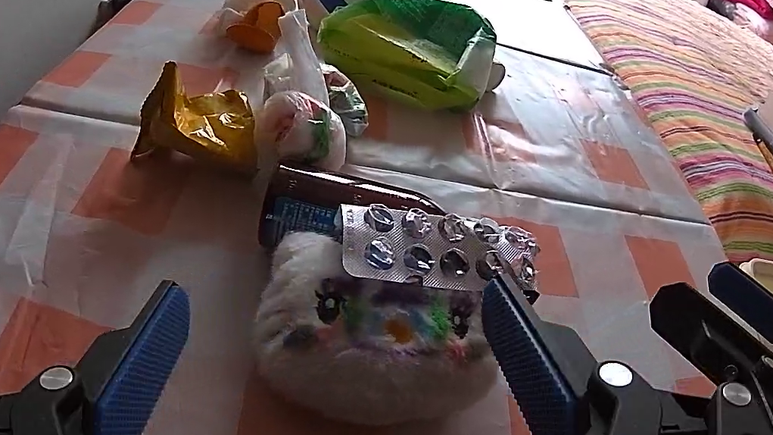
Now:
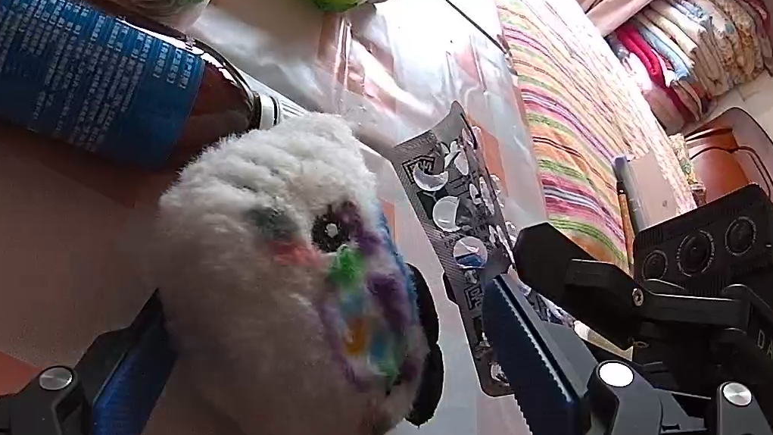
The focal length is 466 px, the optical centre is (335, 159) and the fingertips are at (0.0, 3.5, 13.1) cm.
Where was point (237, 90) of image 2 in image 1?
[420, 202]
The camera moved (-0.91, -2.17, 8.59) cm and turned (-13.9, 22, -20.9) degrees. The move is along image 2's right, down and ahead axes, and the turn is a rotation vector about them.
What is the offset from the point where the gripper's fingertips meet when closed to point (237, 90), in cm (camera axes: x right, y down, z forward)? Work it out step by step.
Match in image 1: (420, 202)
Lens distortion: too large to triangulate
Estimated depth ≈ 13.6 cm
Right of the camera = (x − centre x) × depth ÷ focal length = (237 − 335) × 13.6 ÷ 466 = -2.9 cm
Down from the camera = (y − centre y) × depth ÷ focal length = (90 − 159) × 13.6 ÷ 466 = -2.0 cm
Offset = (right, down, depth) − fingertips = (-2.9, -2.0, 13.6) − (0.0, 3.5, 13.1) = (-2.9, -5.5, 0.5) cm
Between the fingers? no
